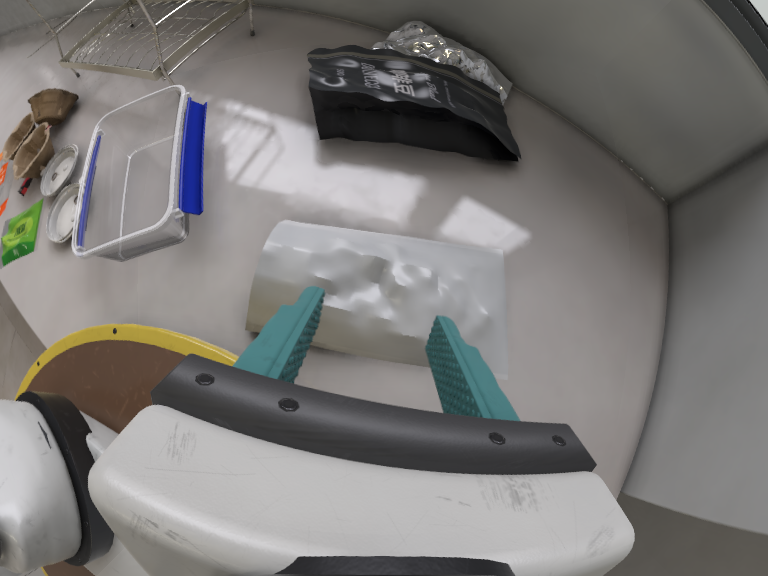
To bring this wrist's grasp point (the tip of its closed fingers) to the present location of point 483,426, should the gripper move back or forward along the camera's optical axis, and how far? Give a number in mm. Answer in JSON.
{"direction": "back", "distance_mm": 113}

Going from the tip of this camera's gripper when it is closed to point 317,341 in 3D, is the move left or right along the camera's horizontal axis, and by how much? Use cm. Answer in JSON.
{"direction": "left", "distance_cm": 6.0}

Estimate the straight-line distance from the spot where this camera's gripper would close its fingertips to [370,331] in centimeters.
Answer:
10.7

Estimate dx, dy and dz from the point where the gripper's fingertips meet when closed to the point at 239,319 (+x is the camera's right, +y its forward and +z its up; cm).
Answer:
(-14.7, 11.9, -1.4)

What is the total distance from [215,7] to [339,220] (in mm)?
637

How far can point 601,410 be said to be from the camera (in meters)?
0.334

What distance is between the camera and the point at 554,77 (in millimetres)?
382

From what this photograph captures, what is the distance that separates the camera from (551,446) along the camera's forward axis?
2.64 inches

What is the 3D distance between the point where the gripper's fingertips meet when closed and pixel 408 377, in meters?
0.152

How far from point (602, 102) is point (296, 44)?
524mm

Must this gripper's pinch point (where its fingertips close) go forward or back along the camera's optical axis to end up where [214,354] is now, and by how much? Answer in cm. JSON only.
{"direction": "forward", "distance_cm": 4.7}

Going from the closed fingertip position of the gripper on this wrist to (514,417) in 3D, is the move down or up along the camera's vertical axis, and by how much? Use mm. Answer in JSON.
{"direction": "down", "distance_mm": 26}

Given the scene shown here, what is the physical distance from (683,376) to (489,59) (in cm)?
59.5

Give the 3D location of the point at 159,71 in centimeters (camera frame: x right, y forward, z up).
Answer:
(-31.6, 28.6, 30.5)

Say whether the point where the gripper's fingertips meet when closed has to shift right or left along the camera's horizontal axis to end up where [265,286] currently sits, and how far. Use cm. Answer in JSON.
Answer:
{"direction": "left", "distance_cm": 9.3}

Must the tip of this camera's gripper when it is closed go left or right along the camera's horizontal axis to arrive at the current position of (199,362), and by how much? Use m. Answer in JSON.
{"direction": "left", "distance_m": 0.041}

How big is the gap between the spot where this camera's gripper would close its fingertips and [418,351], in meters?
0.133

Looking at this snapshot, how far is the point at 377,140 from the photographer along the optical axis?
37.0 cm

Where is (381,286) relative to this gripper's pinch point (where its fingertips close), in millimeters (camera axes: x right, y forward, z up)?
(2, 106, 21)

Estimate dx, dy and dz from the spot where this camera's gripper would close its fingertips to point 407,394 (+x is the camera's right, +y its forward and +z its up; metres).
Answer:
(0.028, 0.125, -0.090)
